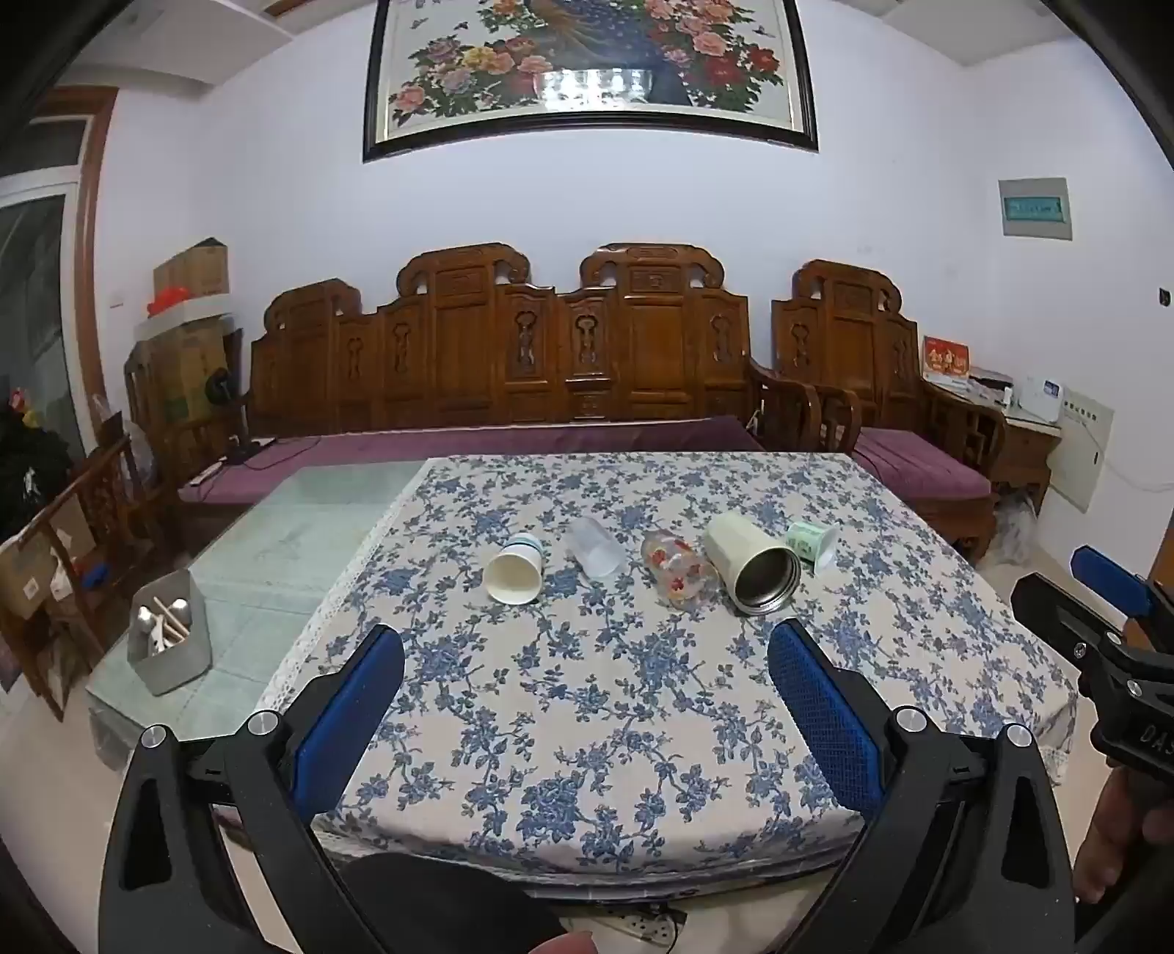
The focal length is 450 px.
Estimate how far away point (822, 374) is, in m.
1.53
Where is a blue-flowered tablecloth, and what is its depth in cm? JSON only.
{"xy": [588, 720], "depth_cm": 38.2}
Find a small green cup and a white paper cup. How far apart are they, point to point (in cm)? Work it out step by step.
Small green cup: at (813, 545), depth: about 56.1 cm
White paper cup: at (516, 567), depth: about 52.5 cm
Gap across the image: about 39.4 cm
Depth gap = 56.1 - 52.5 = 3.6 cm
Distance = sqrt(gap across the image^2 + depth gap^2) = sqrt(39.4^2 + 3.6^2) = 39.6 cm
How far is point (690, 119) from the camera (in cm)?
122.0
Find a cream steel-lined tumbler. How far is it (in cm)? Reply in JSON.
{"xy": [753, 562], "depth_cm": 50.5}
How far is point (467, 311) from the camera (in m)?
1.53
